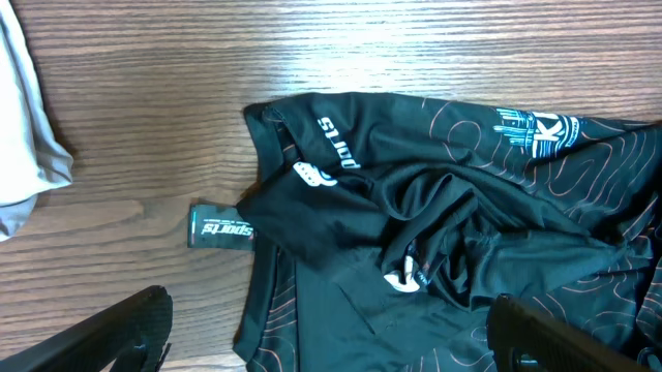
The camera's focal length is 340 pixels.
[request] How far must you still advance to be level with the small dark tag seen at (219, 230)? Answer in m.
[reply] Roughly 0.118 meters
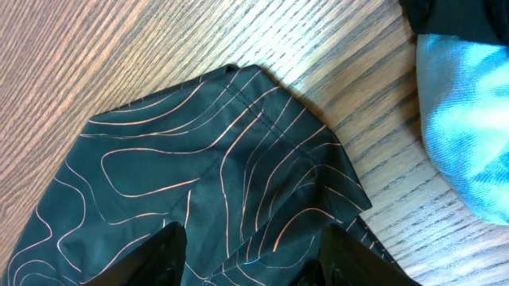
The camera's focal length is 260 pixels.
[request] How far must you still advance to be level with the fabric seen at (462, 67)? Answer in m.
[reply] Roughly 0.028 meters
